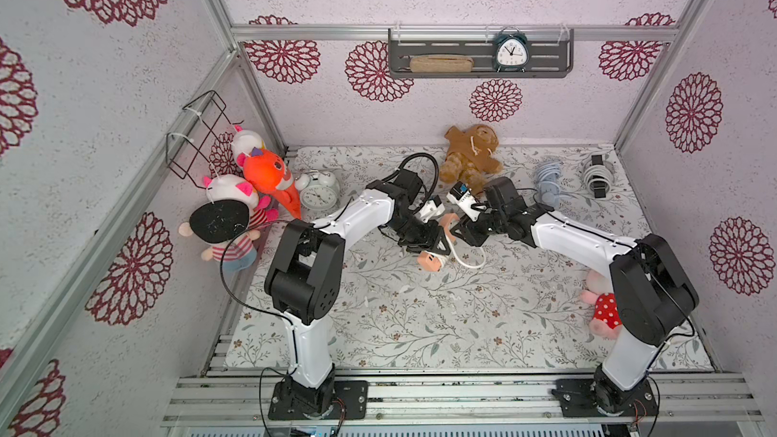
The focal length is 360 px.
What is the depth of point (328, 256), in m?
0.504
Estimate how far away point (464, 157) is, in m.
1.095
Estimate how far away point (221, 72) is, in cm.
89.6
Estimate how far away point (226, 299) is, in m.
0.948
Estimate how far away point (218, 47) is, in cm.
92.7
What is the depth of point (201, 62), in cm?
85.6
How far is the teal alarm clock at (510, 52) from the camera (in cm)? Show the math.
Actual size: about 9.9 cm
Opposite edges: (491, 52), (530, 52)
Apparent size = 530 - 491 = 39 px
Distance from the camera = focal length * actual size / apparent size = 360 * 9.9 / 39 = 91.4 cm
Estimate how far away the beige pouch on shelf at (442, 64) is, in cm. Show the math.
Actual size: about 16.4 cm
Opposite edges: (409, 64), (474, 64)
Apparent size = 474 - 409 = 65 px
Distance from the camera = focal length * actual size / apparent size = 360 * 16.4 / 65 = 90.8 cm
